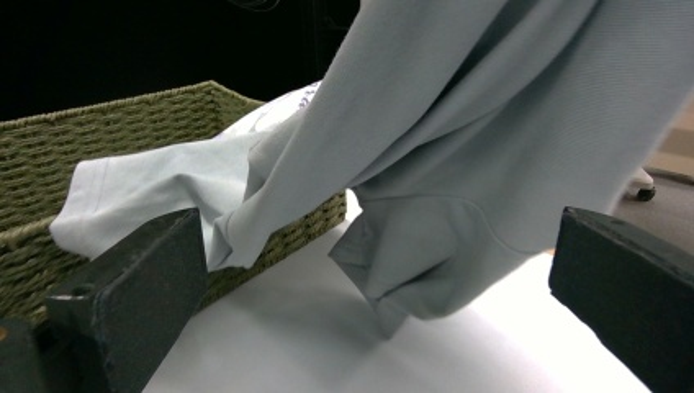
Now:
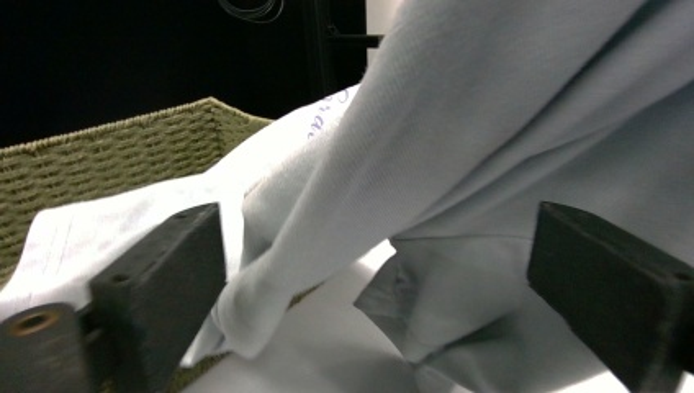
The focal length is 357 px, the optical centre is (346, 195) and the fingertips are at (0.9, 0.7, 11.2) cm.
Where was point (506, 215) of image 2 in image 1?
[439, 178]
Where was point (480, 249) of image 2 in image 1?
[422, 206]
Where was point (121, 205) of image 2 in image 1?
[144, 161]
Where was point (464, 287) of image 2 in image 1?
[411, 233]
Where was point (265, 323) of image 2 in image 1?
[259, 241]
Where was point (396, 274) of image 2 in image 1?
[363, 229]
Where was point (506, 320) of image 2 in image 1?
[444, 264]
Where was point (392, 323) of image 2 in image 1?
[358, 268]
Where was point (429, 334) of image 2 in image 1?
[386, 275]
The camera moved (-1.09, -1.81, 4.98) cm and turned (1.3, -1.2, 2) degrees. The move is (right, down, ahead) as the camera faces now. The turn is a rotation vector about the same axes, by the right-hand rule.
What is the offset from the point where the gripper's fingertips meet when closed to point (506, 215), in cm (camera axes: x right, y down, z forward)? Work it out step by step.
Same point in image 1: (439, 178)
Lens distortion: small
Without the rotation = (439, 178) rotated by (-1.3, 1.2, -2) degrees = (446, 183)
Disparity in x = 446 - 506 = -60 px
Pixels from centre = 446 - 346 = 100 px
Depth = (focal length × move right - pixels from centre × move ahead) / disparity = (357 × (-1.09) - 100 × 4.98) / (-60) = (-389.13 - 498) / (-60) = -887.13 / (-60) = 14.8 cm
Right of the camera = (x - centre x) × depth / focal length = (506 - 346) × 14.8 / 357 = 6.6 cm
Down from the camera = (y - centre y) × depth / focal length = (215 - 195) × 14.8 / 357 = 0.8 cm
Offset = (right, down, depth) - fingertips = (6.6, 0.8, 14.8) - (0.9, 0.7, 11.2) = (5.7, 0.1, 3.6) cm
Between the fingers? no
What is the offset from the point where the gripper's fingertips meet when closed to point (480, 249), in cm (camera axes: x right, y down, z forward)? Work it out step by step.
Same point in image 1: (422, 206)
Lens distortion: small
Without the rotation = (422, 206) rotated by (-1.3, 1.2, -2) degrees = (430, 211)
Disparity in x = 430 - 480 = -50 px
Pixels from centre = 430 - 346 = 84 px
Depth = (focal length × move right - pixels from centre × move ahead) / disparity = (357 × (-1.09) - 84 × 4.98) / (-50) = (-389.13 - 418.32) / (-50) = -807.45 / (-50) = 16.1 cm
Right of the camera = (x - centre x) × depth / focal length = (480 - 346) × 16.1 / 357 = 6.0 cm
Down from the camera = (y - centre y) × depth / focal length = (249 - 195) × 16.1 / 357 = 2.4 cm
Offset = (right, down, depth) - fingertips = (6.0, 2.4, 16.1) - (0.9, 0.7, 11.2) = (5.1, 1.7, 4.9) cm
Between the fingers? no
